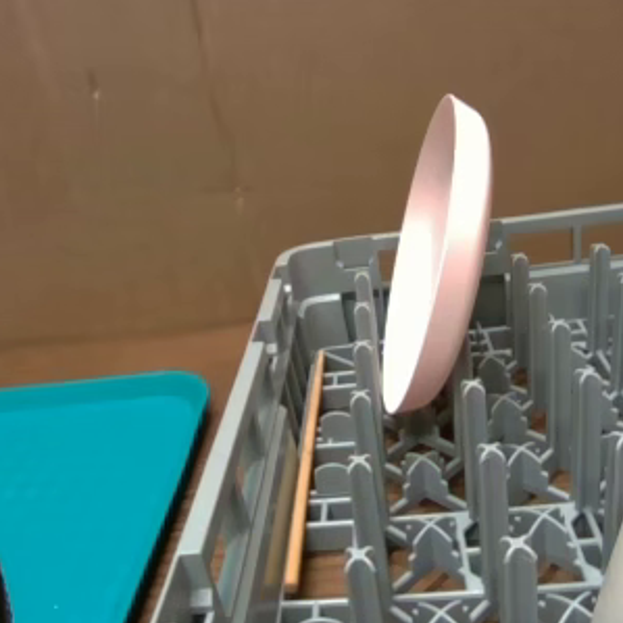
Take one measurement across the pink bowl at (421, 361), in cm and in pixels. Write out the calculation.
Physical size ≈ 15.6 cm
Opposite edges: (411, 409), (468, 108)
Apparent size = sqrt((468 - 411)^2 + (409 - 108)^2) = 306 px
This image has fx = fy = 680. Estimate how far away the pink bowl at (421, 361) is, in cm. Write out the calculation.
Distance from the camera = focal length * physical size / apparent size = 680 * 15.6 / 306 = 34.7 cm
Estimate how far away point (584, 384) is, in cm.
31.0
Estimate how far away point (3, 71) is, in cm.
56.5
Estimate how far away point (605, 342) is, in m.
0.467
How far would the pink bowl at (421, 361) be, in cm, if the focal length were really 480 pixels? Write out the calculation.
Distance from the camera = focal length * physical size / apparent size = 480 * 15.6 / 306 = 24.5 cm
